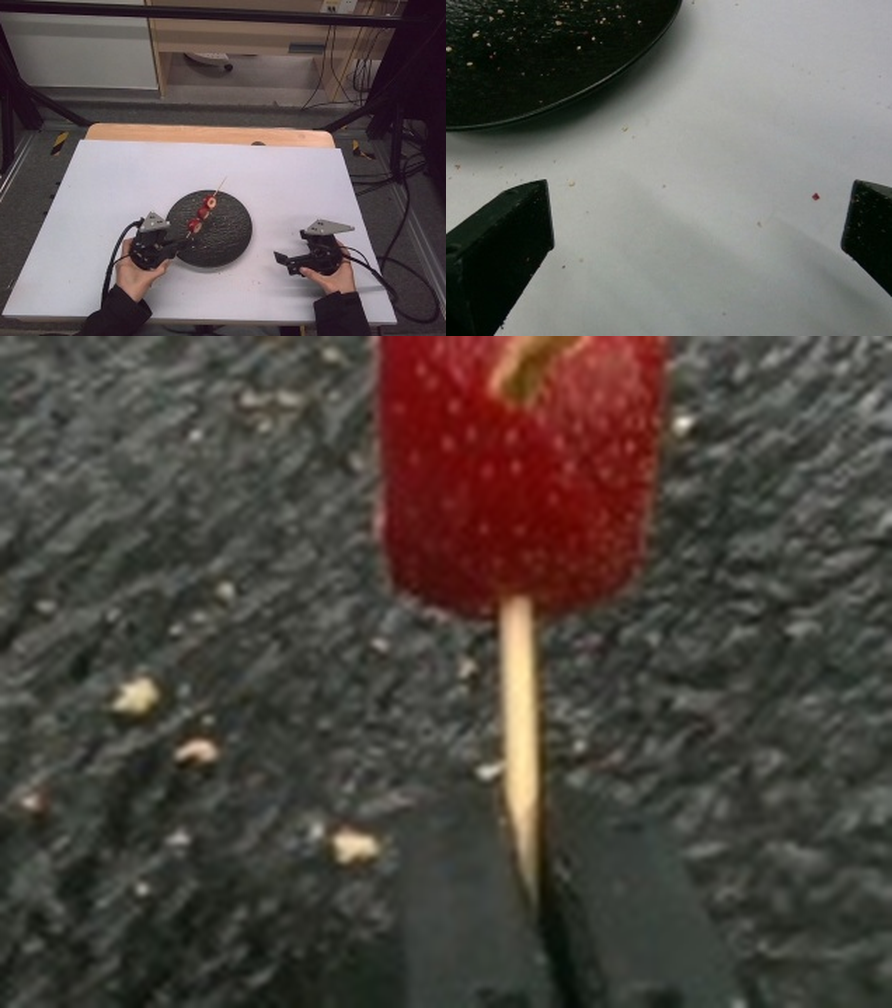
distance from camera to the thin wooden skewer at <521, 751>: 10.3 cm.
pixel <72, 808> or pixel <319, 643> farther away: Pixel <319, 643>.
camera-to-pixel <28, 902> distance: 13.0 cm.
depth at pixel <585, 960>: 8.2 cm.
